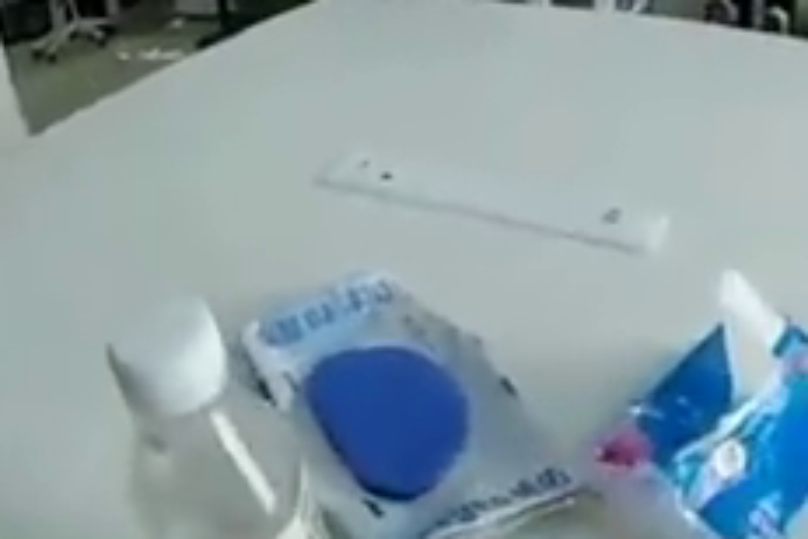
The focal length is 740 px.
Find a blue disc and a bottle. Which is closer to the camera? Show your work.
Blue disc: at (386, 407), depth ≈ 39.8 cm
Bottle: at (215, 477), depth ≈ 20.5 cm
Comparison: 20.5 < 39.8
Closer to the camera: bottle
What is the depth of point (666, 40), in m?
0.929
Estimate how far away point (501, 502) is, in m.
0.333
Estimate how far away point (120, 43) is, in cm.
403.5
